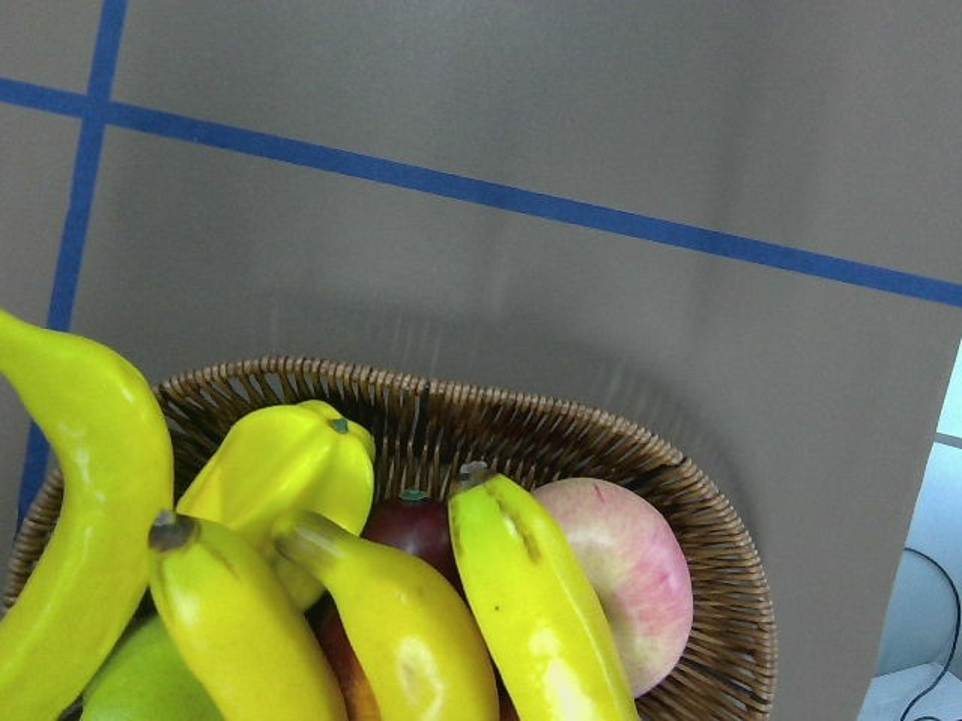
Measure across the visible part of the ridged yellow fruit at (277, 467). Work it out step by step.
Actual span ≈ 5.9 cm
Opposite edges: (223, 444), (369, 508)
Span in the image = √((369 - 223)² + (508 - 444)²) = 159 px
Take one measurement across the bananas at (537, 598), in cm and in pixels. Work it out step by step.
Actual span ≈ 3.8 cm
Opposite edges: (478, 624), (587, 577)
Span in the image = √((587 - 478)² + (624 - 577)²) = 119 px
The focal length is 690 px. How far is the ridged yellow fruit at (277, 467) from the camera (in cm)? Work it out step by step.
Distance from the camera = focal length × actual span / span in the image = 690 × 5.9 / 159 = 25.6 cm
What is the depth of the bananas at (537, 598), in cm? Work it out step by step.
Distance from the camera = focal length × actual span / span in the image = 690 × 3.8 / 119 = 22.0 cm
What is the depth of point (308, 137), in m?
0.30
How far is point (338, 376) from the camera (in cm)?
26.8
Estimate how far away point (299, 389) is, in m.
0.28
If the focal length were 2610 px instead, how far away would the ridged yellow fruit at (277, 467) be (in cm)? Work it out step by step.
Distance from the camera = focal length × actual span / span in the image = 2610 × 5.9 / 159 = 96.8 cm
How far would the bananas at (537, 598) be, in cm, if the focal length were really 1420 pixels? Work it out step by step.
Distance from the camera = focal length × actual span / span in the image = 1420 × 3.8 / 119 = 45.3 cm
